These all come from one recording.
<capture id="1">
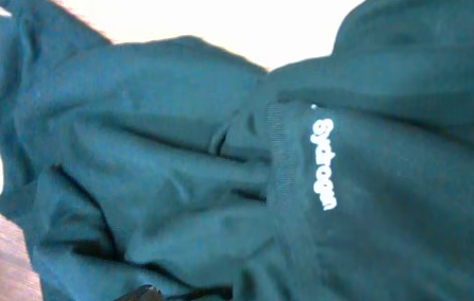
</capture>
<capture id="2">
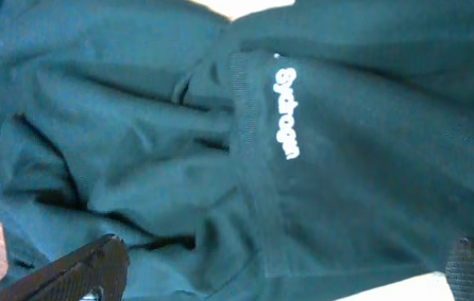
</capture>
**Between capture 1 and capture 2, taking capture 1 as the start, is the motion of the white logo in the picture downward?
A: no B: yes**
A

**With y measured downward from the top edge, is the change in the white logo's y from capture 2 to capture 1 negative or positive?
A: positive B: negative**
A

